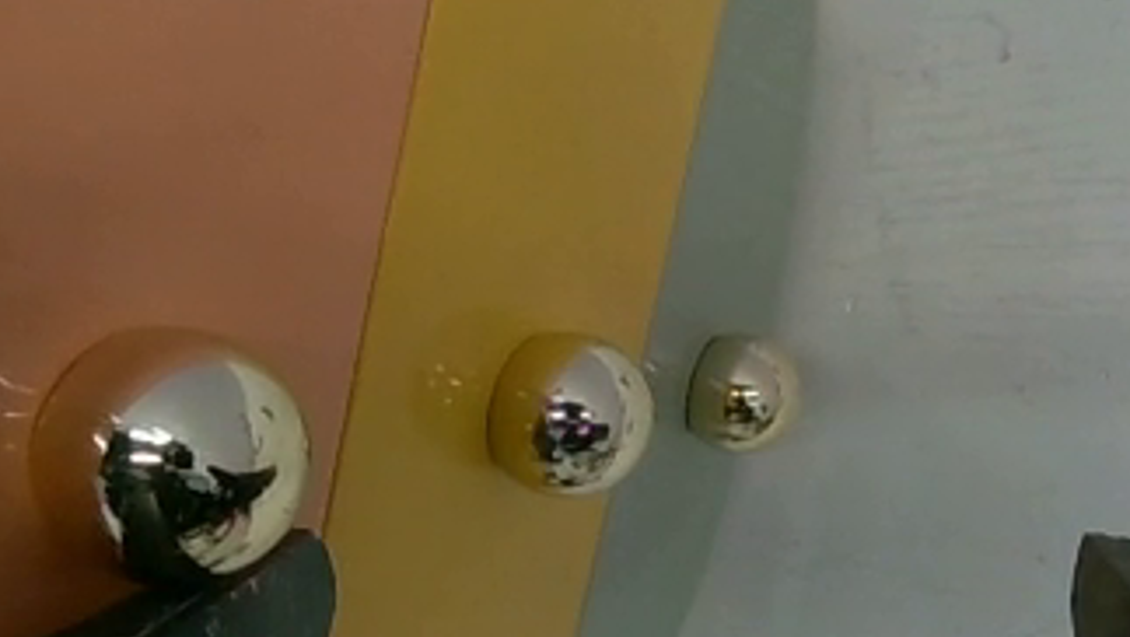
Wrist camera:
**Question:** Is the round gold knob near (571, 404)'s width bigger than 1 centimetre?
[A] Yes [B] No
**Answer:** A

